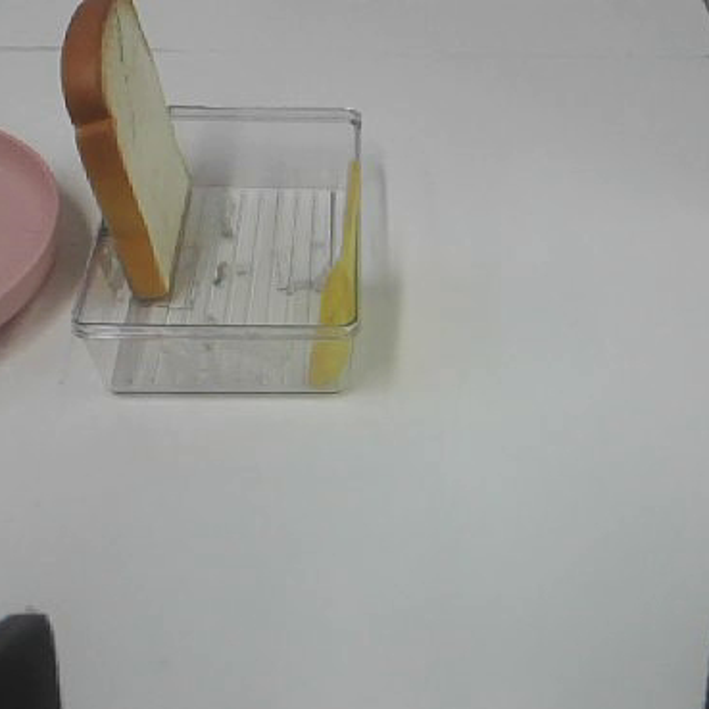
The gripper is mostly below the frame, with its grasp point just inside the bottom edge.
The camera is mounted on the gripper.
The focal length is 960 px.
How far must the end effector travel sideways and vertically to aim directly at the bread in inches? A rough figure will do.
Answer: left by 4 / up by 2
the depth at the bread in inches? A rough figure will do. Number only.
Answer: 17
